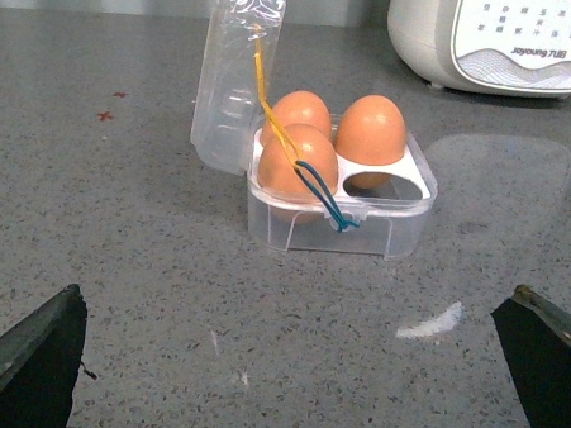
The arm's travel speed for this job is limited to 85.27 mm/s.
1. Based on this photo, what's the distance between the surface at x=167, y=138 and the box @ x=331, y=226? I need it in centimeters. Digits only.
16.8
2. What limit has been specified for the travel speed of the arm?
The travel speed of the arm is limited to 85.27 mm/s.
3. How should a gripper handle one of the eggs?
It should close slowly and apply only light, even pressure so that the shell does not crack.
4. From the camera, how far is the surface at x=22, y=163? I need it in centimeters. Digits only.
32.3
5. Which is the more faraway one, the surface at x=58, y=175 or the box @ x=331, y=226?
surface at x=58, y=175
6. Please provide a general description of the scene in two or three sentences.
A clear plastic container with its lid open holds brown eggs on a dark, speckled surface. A yellow and blue strip hangs across the front of the container, and part of a white object with lettering is visible behind it. Two dark gripper fingers appear at the lower left and right edges of the view.
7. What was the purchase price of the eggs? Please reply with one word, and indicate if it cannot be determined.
Unknown
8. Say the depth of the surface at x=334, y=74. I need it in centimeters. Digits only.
52.6
